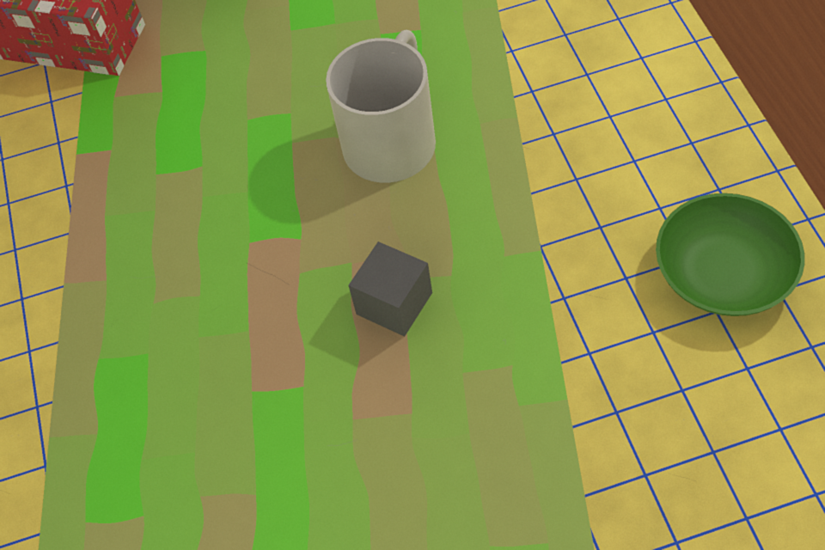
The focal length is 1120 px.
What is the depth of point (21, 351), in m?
0.899
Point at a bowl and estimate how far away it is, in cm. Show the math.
Pixel: (730, 254)
Edge pixels: (656, 254), (803, 254)
Size in the image = 803 − 656 = 147 px
True size ≈ 11.0 cm
Distance = focal length × true size / size in the image = 1120 × 11.0 / 147 = 83.8 cm
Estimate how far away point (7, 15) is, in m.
1.013
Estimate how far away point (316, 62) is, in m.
1.035
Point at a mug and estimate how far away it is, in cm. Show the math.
Pixel: (378, 88)
Edge pixels: (367, 39), (401, 180)
Size in the image = √((401 − 367)² + (180 − 39)²) = 145 px
True size ≈ 12.0 cm
Distance = focal length × true size / size in the image = 1120 × 12.0 / 145 = 92.7 cm
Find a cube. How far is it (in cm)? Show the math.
Pixel: (391, 288)
Edge pixels: (374, 322), (406, 253)
Size in the image = √((406 − 374)² + (322 − 253)²) = 76 px
True size ≈ 6.1 cm
Distance = focal length × true size / size in the image = 1120 × 6.1 / 76 = 89.9 cm
